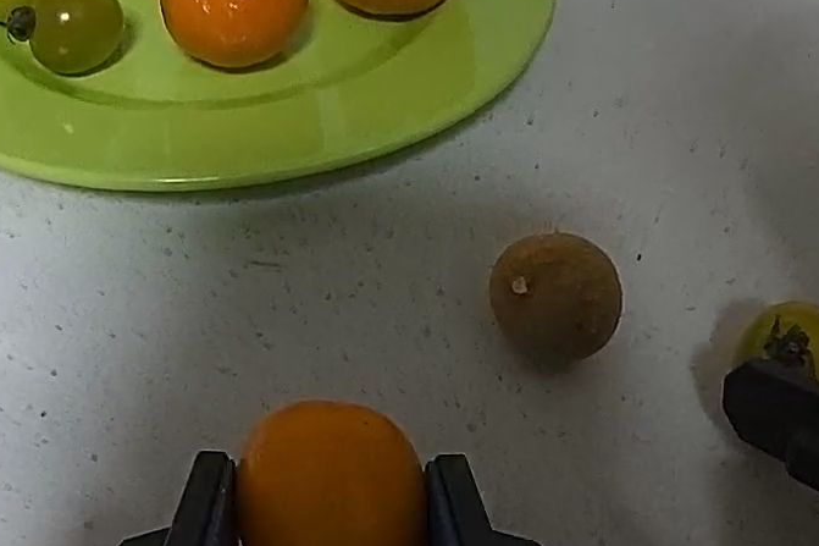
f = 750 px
* **grip width for the brown round fruit (mm):** 28
* **farther of the lime-green plate and the orange mandarin:** lime-green plate
* **real distance the lime-green plate at pixel (217,159) to the orange mandarin at pixel (333,509) (mm):** 93
